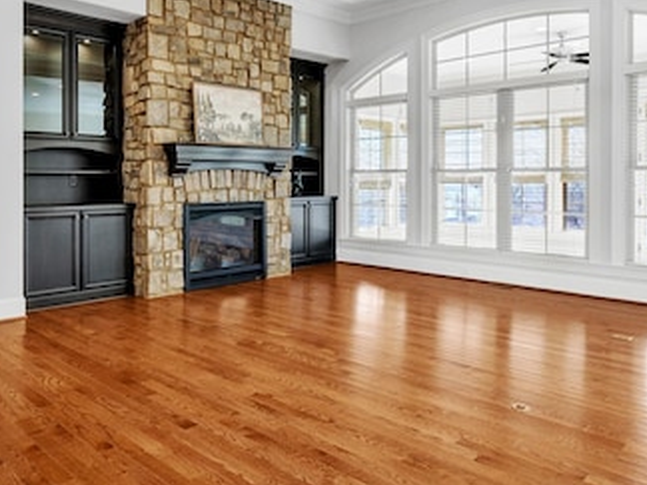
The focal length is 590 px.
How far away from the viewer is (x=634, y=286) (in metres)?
5.89

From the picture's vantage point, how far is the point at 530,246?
657 cm

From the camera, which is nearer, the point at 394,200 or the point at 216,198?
the point at 216,198

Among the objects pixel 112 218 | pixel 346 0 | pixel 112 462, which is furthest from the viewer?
pixel 346 0

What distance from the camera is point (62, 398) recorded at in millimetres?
3164

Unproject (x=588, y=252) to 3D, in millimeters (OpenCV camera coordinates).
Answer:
(2614, 68, 6134)

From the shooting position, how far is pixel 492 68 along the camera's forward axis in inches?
262

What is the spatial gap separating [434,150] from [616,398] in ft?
14.2

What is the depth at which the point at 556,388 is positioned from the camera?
3.51 meters

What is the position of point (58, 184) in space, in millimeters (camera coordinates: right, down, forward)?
(-2683, -594, 5806)

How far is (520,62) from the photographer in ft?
21.2

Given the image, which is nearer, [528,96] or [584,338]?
[584,338]

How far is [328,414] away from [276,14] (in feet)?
16.8

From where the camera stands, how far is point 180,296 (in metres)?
5.87

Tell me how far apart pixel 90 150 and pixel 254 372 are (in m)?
3.45

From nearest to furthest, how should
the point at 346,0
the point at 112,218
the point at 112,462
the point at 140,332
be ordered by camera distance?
the point at 112,462, the point at 140,332, the point at 112,218, the point at 346,0

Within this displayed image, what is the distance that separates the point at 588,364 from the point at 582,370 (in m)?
0.15

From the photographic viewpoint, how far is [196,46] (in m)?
5.90

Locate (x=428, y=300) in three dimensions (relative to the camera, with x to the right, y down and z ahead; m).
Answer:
(0.98, 0.52, 5.80)

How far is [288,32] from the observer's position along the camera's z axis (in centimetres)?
692

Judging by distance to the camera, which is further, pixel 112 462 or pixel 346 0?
pixel 346 0

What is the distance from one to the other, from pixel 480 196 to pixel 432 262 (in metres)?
0.98

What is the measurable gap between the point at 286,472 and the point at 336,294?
11.8 ft
